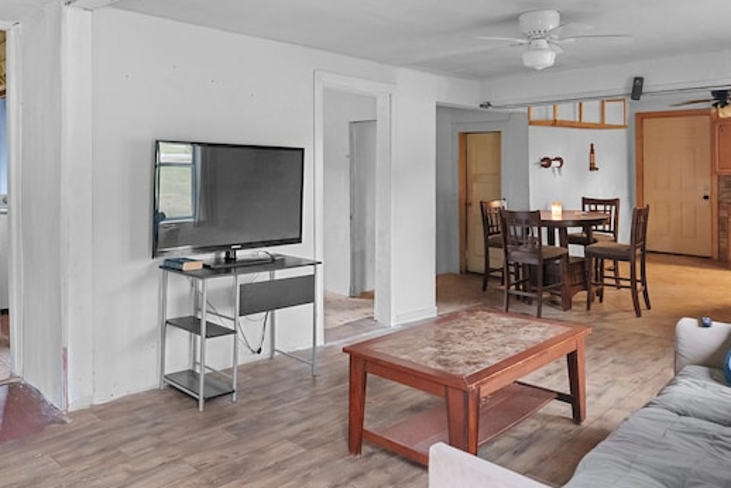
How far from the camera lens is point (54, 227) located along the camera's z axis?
333cm

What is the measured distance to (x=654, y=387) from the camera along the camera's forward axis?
3.86m

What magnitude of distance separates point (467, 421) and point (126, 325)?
2.19 m

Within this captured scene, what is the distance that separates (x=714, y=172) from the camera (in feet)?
29.1

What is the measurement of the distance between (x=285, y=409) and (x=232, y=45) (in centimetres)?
238

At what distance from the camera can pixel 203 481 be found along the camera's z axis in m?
2.60

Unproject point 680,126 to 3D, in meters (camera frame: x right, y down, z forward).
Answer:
(4.63, -1.73, 9.31)

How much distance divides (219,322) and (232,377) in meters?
0.46

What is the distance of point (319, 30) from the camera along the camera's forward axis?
4.07 meters

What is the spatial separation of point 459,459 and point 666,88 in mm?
4738

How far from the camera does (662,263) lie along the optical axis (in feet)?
29.4

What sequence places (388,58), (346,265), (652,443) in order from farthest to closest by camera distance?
1. (346,265)
2. (388,58)
3. (652,443)

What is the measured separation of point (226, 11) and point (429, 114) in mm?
2570

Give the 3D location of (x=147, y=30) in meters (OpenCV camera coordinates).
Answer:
(-1.31, -1.28, 3.64)

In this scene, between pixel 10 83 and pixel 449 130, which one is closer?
pixel 10 83

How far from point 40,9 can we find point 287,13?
1354 mm

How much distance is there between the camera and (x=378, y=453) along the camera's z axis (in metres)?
2.90

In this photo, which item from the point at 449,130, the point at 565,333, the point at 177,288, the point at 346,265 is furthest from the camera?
the point at 449,130

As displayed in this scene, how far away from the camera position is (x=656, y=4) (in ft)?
12.0

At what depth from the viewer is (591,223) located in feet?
19.9

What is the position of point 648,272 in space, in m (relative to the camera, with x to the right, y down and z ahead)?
(3.67, 0.38, 8.19)

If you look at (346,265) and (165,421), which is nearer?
(165,421)

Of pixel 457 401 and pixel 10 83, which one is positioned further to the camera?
pixel 10 83
